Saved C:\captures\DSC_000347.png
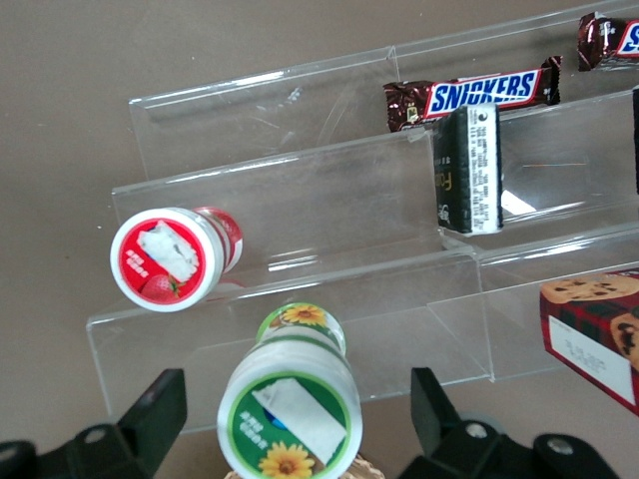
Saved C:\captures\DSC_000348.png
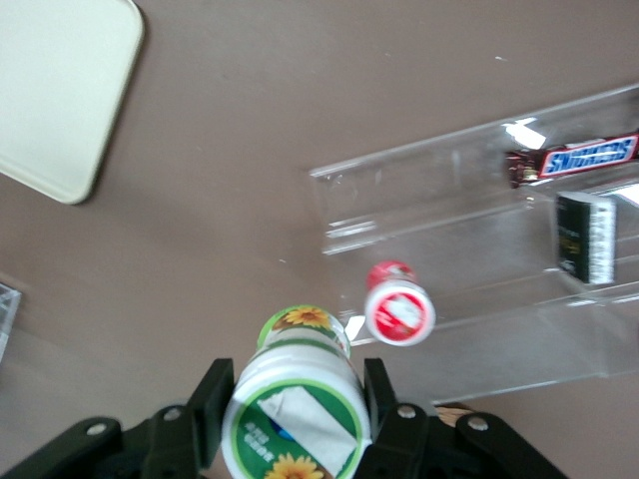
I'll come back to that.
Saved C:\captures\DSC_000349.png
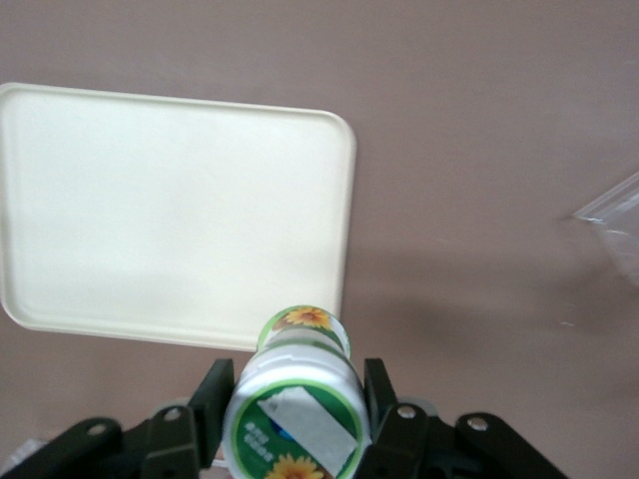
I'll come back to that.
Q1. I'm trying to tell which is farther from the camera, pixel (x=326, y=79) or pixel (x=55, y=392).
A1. pixel (x=55, y=392)

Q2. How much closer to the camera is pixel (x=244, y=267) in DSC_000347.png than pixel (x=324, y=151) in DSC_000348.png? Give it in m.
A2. 0.140

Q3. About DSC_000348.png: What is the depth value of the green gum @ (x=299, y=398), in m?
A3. 0.132

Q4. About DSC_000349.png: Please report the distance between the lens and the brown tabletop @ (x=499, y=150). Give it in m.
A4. 0.400

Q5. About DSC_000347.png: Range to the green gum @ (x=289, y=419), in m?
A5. 0.140

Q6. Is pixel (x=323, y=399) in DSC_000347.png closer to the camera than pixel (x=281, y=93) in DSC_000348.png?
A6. Yes

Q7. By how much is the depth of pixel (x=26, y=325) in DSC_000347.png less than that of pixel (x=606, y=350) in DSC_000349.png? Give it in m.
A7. 0.063

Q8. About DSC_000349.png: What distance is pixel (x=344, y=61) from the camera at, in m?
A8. 0.387

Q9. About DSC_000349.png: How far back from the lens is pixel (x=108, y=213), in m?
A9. 0.420

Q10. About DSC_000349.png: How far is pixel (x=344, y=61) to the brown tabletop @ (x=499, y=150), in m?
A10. 0.185

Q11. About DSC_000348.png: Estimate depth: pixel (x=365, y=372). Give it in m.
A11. 0.137

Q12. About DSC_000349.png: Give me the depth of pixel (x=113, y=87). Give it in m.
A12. 0.396

